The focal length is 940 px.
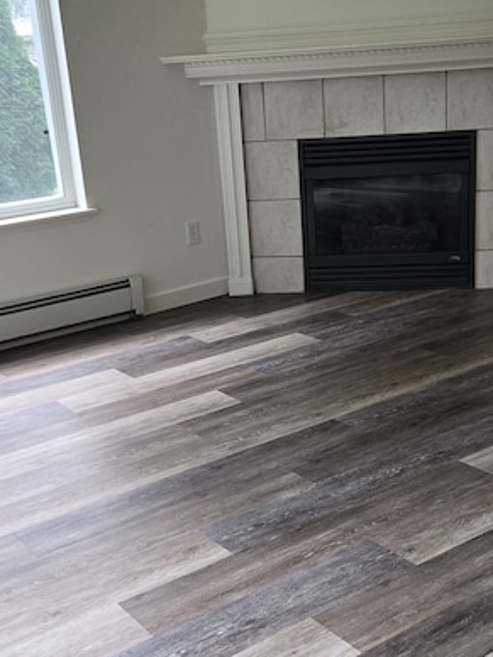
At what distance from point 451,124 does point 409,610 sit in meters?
3.04

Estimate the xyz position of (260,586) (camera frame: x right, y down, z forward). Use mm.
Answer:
(34, 646, 2315)

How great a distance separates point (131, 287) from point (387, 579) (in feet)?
8.78

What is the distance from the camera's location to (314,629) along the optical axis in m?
2.13

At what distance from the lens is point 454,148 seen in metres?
4.68

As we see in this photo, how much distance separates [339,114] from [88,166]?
1.27 meters

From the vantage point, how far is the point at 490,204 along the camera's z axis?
4716 mm

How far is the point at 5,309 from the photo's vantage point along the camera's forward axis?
14.2 ft

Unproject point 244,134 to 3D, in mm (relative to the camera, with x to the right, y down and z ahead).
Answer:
(-7, -982, 4828)

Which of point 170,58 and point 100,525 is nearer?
point 100,525

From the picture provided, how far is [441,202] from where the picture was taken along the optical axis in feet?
15.8

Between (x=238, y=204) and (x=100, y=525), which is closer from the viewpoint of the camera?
(x=100, y=525)

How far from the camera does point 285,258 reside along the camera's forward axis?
4.98 m

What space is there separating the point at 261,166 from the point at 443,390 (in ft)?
6.14

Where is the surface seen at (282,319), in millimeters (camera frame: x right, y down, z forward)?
(173, -42, 4540)

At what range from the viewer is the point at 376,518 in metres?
2.59

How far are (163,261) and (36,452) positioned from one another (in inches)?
70.3

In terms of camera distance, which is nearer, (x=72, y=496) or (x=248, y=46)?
(x=72, y=496)

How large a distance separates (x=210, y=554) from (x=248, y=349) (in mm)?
1712

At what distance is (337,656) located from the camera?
2.03 metres

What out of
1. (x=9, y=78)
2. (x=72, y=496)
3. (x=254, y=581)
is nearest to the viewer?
(x=254, y=581)

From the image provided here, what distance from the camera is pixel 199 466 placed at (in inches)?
119

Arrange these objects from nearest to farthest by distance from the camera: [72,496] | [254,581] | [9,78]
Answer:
1. [254,581]
2. [72,496]
3. [9,78]
